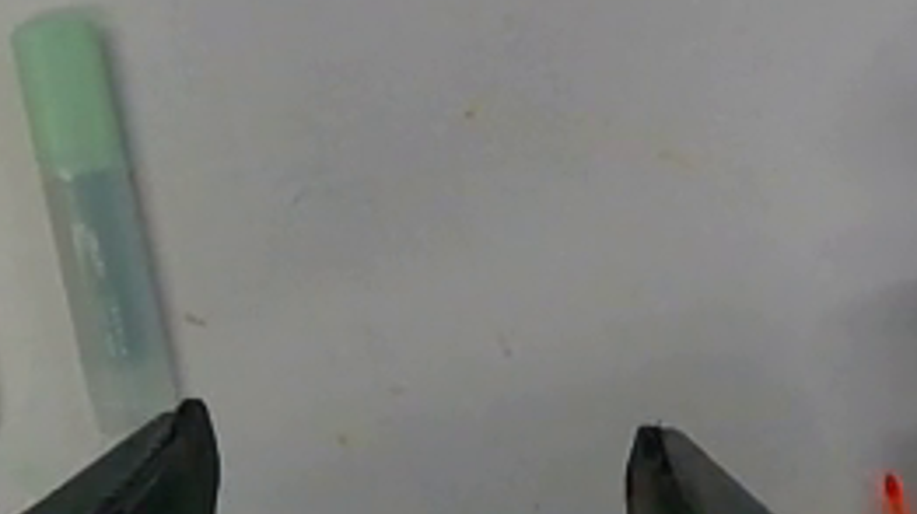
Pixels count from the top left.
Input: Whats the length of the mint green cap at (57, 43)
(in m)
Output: 0.046 m.
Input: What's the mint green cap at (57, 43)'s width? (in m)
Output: 0.024 m.
